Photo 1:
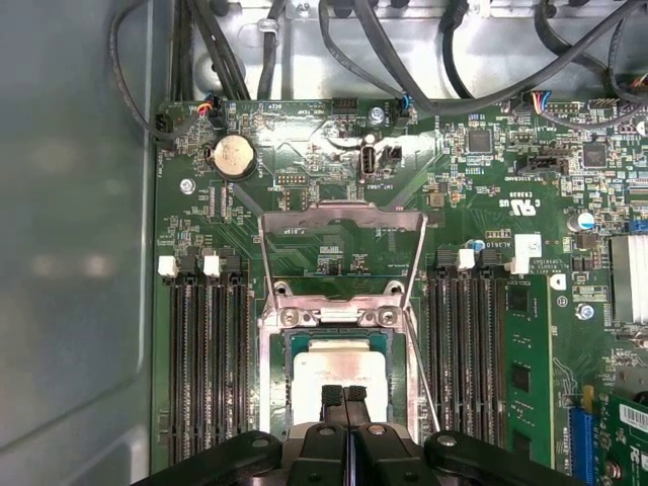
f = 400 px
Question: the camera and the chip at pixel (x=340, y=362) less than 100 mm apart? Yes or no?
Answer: no

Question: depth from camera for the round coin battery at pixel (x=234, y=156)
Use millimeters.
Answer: 196 mm

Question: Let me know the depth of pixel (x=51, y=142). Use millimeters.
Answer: 126 mm

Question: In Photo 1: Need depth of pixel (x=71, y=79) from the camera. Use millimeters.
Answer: 136 mm

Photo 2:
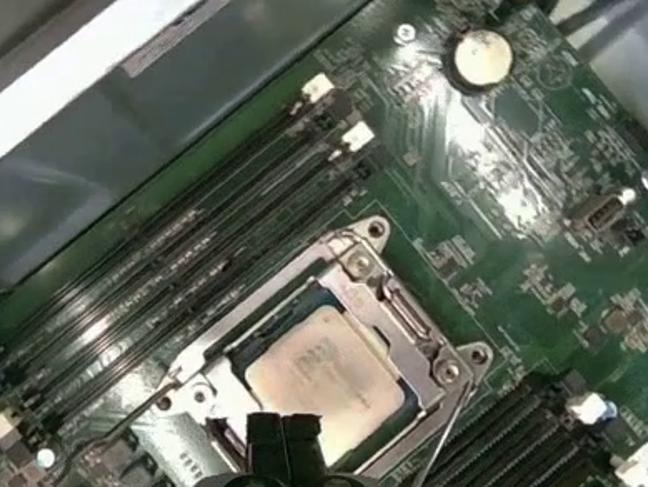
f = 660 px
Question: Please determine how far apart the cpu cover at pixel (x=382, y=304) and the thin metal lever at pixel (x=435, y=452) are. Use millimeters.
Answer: 54 mm

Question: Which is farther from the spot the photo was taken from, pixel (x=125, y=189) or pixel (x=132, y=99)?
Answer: pixel (x=125, y=189)

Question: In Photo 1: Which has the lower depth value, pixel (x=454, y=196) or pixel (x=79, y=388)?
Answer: pixel (x=79, y=388)

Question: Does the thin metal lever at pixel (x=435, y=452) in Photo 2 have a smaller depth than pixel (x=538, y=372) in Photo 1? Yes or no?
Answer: no

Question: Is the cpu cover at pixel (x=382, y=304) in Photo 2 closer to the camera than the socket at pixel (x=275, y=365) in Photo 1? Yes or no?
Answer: no

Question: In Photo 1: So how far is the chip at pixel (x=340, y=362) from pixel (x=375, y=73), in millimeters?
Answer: 152 mm

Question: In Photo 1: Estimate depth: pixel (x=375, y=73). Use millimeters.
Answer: 217 mm

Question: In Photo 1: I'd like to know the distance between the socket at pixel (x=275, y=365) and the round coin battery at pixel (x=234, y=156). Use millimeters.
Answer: 103 mm

